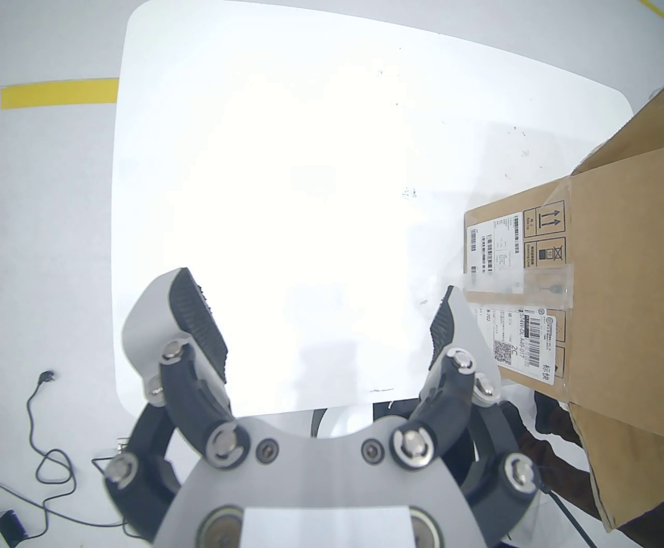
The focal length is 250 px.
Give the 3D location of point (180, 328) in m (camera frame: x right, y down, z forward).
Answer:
(-0.051, 0.019, 0.087)

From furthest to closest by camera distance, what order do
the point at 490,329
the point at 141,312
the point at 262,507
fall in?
1. the point at 490,329
2. the point at 141,312
3. the point at 262,507

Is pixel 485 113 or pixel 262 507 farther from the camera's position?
pixel 485 113

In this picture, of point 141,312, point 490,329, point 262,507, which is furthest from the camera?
point 490,329

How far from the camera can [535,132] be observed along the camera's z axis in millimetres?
393

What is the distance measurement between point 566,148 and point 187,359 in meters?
0.615

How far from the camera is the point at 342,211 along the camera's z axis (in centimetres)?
36.0

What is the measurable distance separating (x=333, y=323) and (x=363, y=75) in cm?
38.7

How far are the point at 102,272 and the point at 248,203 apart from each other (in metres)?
0.233

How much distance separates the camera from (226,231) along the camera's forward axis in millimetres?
337

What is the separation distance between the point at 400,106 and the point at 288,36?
0.205m

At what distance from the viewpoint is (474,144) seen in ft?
1.284

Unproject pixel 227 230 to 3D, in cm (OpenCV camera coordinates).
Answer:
(-13.0, -6.2, 33.8)

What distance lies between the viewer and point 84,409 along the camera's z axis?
346mm

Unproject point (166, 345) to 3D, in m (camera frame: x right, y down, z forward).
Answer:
(-0.053, 0.024, 0.082)

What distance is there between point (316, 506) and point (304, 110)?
427mm

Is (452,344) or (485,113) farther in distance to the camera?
(485,113)

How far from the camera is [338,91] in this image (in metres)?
0.369

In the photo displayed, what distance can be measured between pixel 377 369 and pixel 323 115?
0.377 metres

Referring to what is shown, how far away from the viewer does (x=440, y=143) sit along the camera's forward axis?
1.273 feet

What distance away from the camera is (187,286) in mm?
104

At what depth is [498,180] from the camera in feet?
1.286

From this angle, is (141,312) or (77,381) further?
(77,381)
